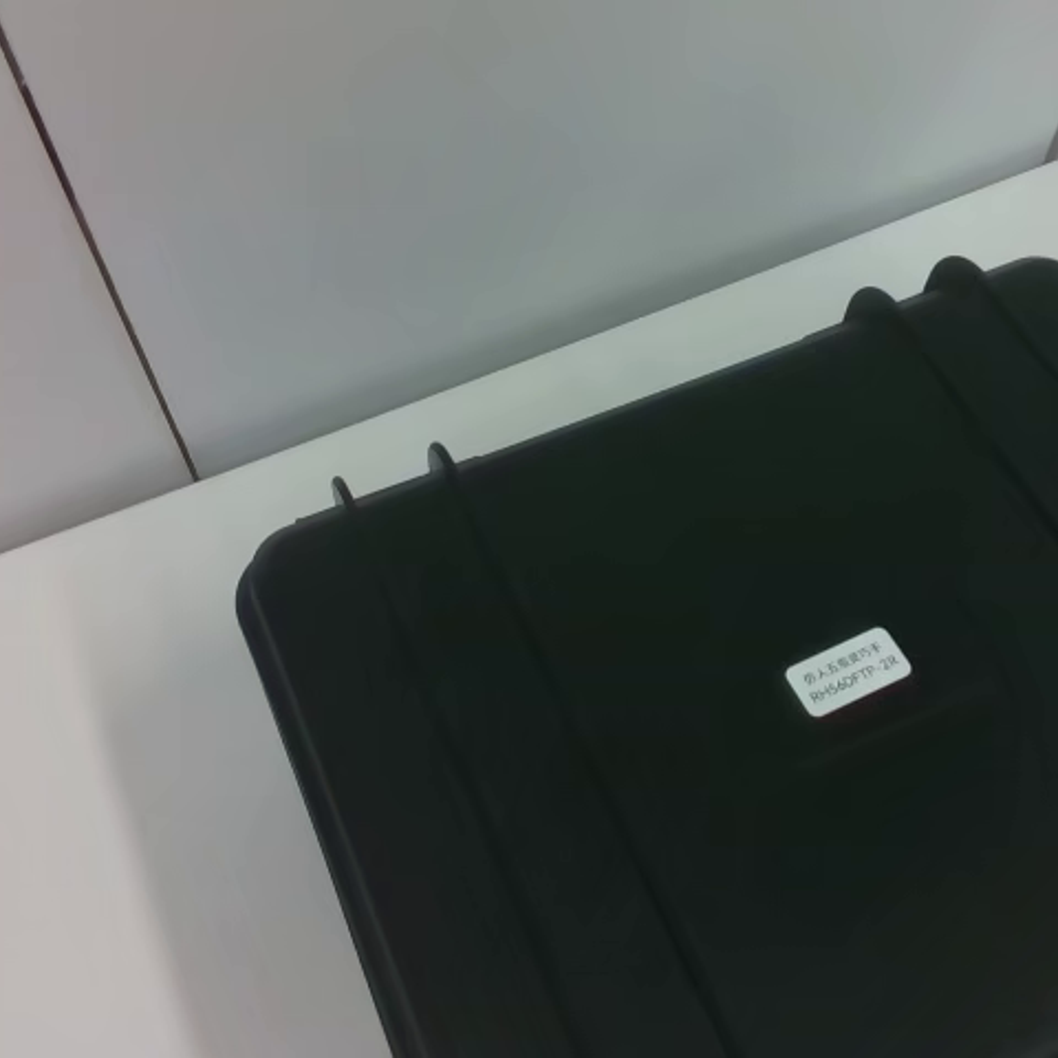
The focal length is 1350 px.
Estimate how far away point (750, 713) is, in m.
0.330
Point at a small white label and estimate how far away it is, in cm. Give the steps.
Position in the image: (869, 662)
Edges: (797, 695), (897, 649)
Size in the image = √((897 − 797)² + (695 − 649)²) = 110 px
Physical size ≈ 2.8 cm
Distance = focal length × physical size ÷ size in the image = 1350 × 2.8 ÷ 110 = 34.4 cm
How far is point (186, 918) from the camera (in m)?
0.416
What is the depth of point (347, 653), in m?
0.344
